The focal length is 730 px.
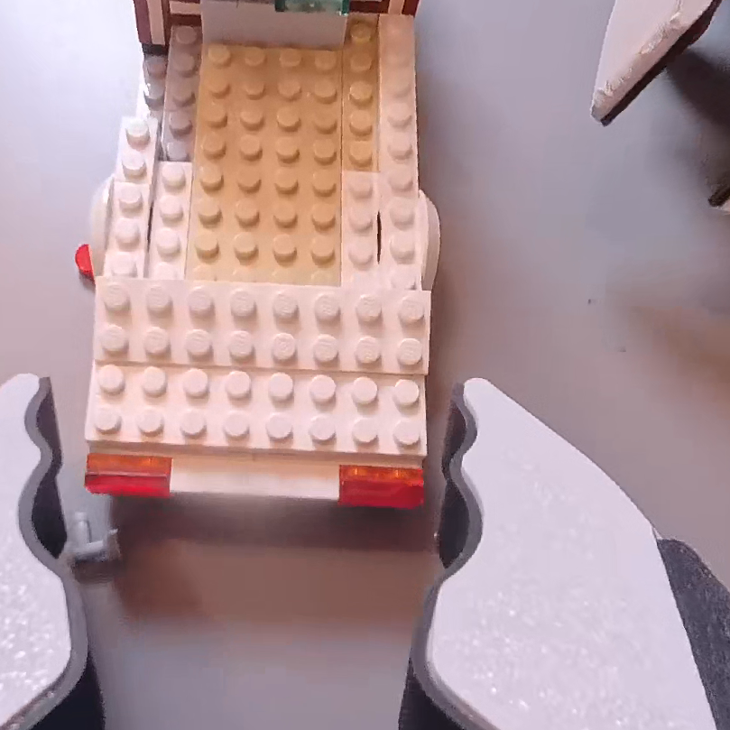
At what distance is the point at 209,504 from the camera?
0.15 metres

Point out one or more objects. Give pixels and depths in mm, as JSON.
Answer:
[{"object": "half-built lego truck", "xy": [261, 238], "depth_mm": 152}]

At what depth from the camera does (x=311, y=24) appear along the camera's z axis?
16.4 centimetres

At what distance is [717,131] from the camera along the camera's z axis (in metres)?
0.21

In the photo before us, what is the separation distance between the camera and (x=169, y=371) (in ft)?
0.45

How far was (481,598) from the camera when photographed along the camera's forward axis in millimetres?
81

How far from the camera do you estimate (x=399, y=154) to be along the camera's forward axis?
0.16 metres

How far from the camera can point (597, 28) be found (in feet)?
0.71
